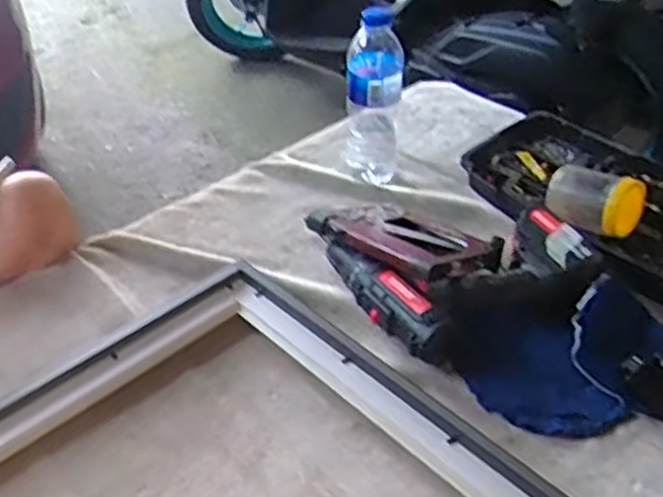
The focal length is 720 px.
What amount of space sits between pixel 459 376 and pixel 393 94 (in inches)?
13.11

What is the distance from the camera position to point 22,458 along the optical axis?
0.57 metres

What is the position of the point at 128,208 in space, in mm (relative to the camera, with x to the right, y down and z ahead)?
(-607, -118, 2116)

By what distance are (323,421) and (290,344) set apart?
0.270 ft

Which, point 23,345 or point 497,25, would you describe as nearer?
point 23,345

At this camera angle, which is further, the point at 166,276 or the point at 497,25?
the point at 497,25

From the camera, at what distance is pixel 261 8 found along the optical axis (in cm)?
270.4

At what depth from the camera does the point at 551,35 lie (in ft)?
5.53

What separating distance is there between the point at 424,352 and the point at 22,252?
434 millimetres

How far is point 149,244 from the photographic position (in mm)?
792

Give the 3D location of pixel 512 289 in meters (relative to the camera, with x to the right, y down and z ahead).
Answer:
(0.169, 0.039, 0.710)

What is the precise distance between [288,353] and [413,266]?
14.6cm

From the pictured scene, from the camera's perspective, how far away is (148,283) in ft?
2.50

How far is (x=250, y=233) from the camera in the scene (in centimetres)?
83.6

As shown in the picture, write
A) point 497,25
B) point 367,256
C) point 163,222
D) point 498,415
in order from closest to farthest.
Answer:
1. point 498,415
2. point 367,256
3. point 163,222
4. point 497,25

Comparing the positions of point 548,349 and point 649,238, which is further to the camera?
point 649,238

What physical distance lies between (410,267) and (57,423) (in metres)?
0.35

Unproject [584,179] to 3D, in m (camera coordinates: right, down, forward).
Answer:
(0.263, -0.073, 0.795)

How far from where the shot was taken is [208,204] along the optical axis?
872mm

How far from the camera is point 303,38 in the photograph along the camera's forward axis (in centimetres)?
240.6

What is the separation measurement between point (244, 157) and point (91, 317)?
1.76m

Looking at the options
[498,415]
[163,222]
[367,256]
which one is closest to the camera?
[498,415]

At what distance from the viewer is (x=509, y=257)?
2.431 ft
